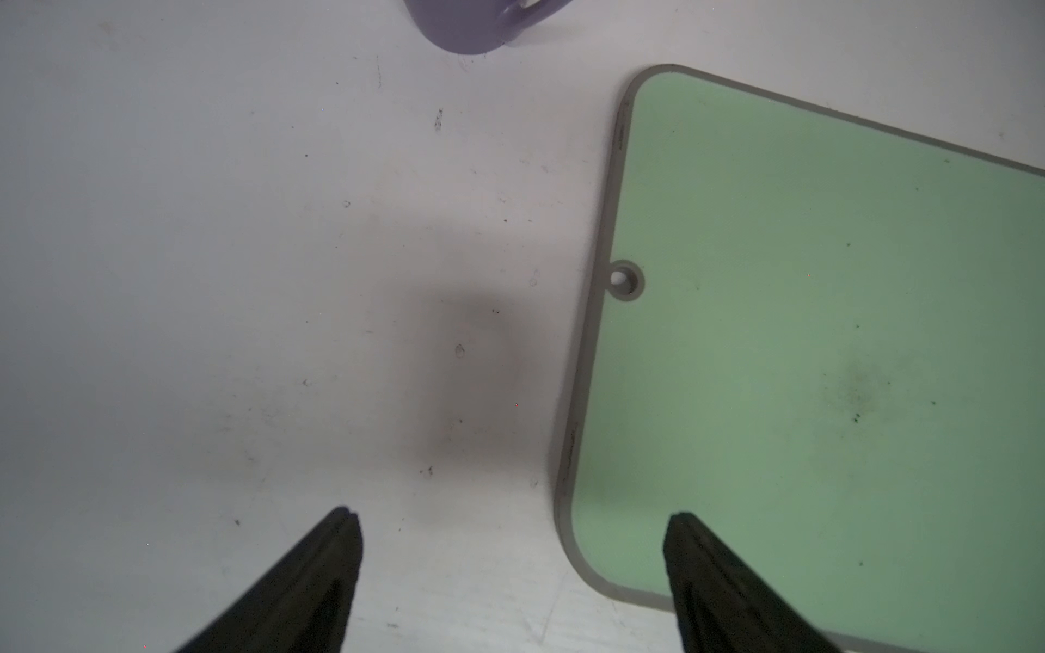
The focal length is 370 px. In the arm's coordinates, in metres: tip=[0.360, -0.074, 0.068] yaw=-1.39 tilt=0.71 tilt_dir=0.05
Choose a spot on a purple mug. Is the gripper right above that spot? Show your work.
Purple mug: at (466, 25)
Going straight down, the gripper lands at: (502, 486)
Error right in the image ≈ -0.021 m
Error up in the image ≈ 0.196 m
Image right, in the arm's axes = (cos(yaw), sin(yaw)) = (cos(-1.39), sin(-1.39)) = (0.180, -0.984)
Image up, in the arm's axes = (-sin(yaw), cos(yaw)) = (0.984, 0.180)
Move = error right · image right + error up · image up = -0.021 · (0.180, -0.984) + 0.196 · (0.984, 0.180) = (0.189, 0.056) m
Target = tip + move = (0.360, -0.074) + (0.189, 0.056) = (0.549, -0.018) m
Distance to move = √(0.189² + 0.056²) = 0.197 m
Lined up (within 0.02 m)? 0.197 ≥ 0.02, so no
